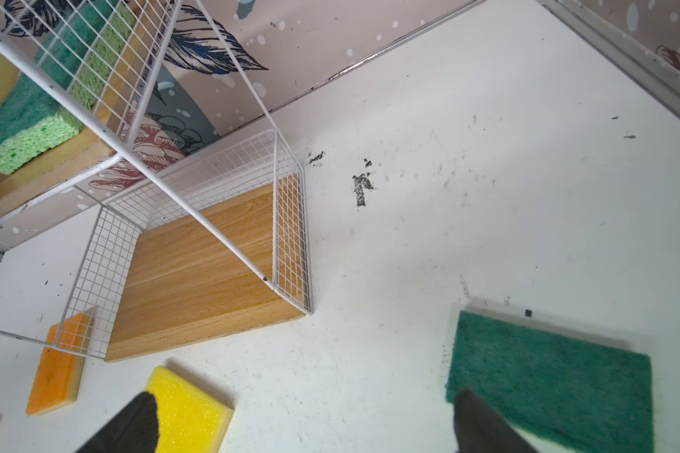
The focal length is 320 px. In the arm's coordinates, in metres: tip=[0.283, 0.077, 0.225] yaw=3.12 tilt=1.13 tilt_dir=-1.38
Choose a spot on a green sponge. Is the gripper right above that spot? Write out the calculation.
Green sponge: pixel (571, 389)
Where the gripper would land: (412, 441)
Error right in the image ≈ 0.113 m
Error up in the image ≈ 0.023 m
Image right, in the arm's axes = (cos(yaw), sin(yaw)) = (cos(3.12), sin(3.12)) = (-1.000, 0.022)
Image up, in the arm's axes = (-sin(yaw), cos(yaw)) = (-0.022, -1.000)
Move = error right × image right + error up × image up = 0.113 × (-1.000, 0.022) + 0.023 × (-0.022, -1.000) = (-0.114, -0.021) m
Goal = tip + move = (0.283, 0.077) + (-0.114, -0.021) = (0.169, 0.056) m
Distance to move = √((-0.114)² + (-0.021)²) = 0.116 m
Lined up (within 0.02 m)? 0.116 ≥ 0.02, so no
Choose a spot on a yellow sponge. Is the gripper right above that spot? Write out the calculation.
Yellow sponge: pixel (193, 416)
Where the gripper would land: (412, 441)
Error right in the image ≈ -0.210 m
Error up in the image ≈ 0.023 m
Image right, in the arm's axes = (cos(yaw), sin(yaw)) = (cos(3.12), sin(3.12)) = (-1.000, 0.022)
Image up, in the arm's axes = (-sin(yaw), cos(yaw)) = (-0.022, -1.000)
Move = error right × image right + error up × image up = -0.210 × (-1.000, 0.022) + 0.023 × (-0.022, -1.000) = (0.209, -0.028) m
Goal = tip + move = (0.283, 0.077) + (0.209, -0.028) = (0.492, 0.049) m
Distance to move = √(0.209² + (-0.028)²) = 0.211 m
Lined up (within 0.02 m)? 0.211 ≥ 0.02, so no
